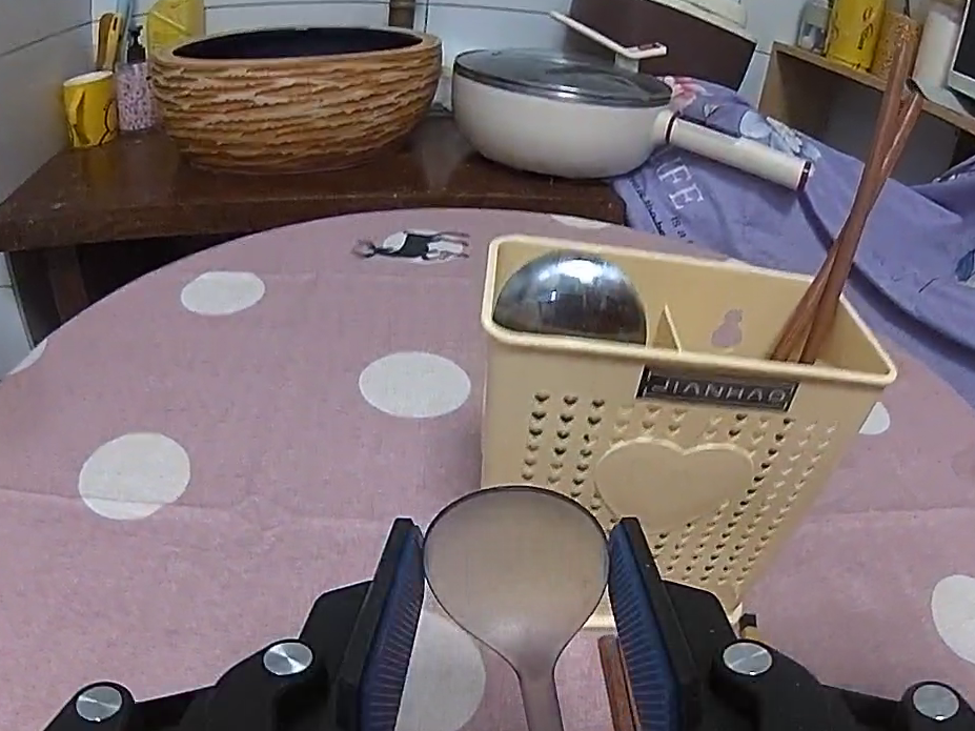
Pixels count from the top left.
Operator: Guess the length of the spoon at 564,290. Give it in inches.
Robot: 1.6in
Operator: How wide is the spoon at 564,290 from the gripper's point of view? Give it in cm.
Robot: 2.5cm
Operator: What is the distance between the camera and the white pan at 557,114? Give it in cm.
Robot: 68.4cm
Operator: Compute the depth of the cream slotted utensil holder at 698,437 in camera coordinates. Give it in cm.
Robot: 20.7cm
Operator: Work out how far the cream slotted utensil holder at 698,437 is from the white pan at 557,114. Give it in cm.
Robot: 56.7cm
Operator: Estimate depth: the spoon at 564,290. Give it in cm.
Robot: 19.0cm
